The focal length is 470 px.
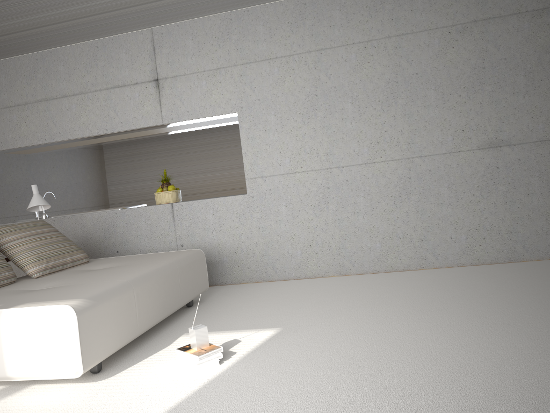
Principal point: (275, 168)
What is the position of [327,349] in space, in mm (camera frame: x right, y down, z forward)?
(337, 1151, 3027)

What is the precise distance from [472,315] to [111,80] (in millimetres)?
4732

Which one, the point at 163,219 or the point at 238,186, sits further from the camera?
the point at 238,186

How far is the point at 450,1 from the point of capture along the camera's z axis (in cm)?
498

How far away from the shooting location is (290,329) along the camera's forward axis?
3520mm

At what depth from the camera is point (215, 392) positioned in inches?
102

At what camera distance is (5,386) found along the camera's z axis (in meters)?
3.07

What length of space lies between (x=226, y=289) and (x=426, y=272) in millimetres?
2136

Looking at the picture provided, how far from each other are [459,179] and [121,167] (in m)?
7.54

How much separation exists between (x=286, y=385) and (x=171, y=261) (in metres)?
2.02

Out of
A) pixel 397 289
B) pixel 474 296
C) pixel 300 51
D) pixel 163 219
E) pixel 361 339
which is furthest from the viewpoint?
pixel 163 219

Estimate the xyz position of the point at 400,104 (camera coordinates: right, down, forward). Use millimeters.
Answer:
(1350, -689, 5088)

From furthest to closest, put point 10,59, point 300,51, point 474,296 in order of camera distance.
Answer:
point 10,59 → point 300,51 → point 474,296

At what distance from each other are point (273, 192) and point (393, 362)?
9.53ft

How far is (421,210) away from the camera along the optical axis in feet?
16.5

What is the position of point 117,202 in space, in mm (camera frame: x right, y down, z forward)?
(-3426, 740, 10353)

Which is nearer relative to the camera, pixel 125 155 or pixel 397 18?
pixel 397 18

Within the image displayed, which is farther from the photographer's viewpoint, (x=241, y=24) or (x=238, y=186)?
(x=238, y=186)

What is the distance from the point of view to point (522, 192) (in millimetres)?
4818

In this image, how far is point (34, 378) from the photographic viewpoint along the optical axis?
9.56 ft

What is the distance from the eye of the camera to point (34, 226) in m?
4.65

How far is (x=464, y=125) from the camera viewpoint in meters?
4.94

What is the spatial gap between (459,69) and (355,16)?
124 cm
